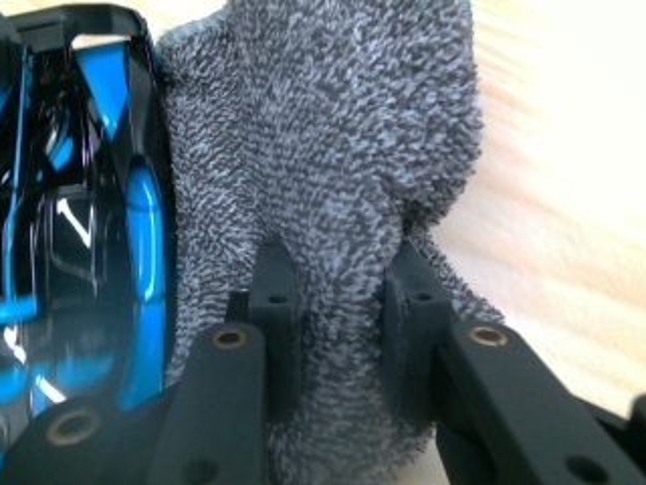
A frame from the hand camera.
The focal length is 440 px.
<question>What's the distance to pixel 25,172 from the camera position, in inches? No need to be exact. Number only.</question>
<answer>4</answer>
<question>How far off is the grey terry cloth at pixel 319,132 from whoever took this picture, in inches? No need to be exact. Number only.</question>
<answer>3</answer>
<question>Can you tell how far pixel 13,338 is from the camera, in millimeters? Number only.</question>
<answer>99</answer>
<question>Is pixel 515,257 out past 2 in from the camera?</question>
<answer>yes</answer>
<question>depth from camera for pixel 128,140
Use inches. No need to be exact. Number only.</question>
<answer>4</answer>
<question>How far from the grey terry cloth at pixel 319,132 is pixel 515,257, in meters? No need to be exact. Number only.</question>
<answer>0.08</answer>
